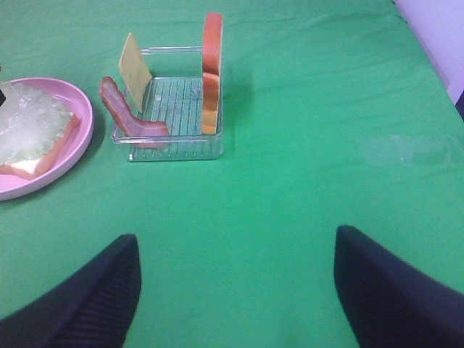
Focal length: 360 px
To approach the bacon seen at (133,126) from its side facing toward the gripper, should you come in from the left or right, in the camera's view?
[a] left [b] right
[b]
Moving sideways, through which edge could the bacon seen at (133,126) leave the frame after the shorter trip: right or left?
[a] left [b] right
[a]
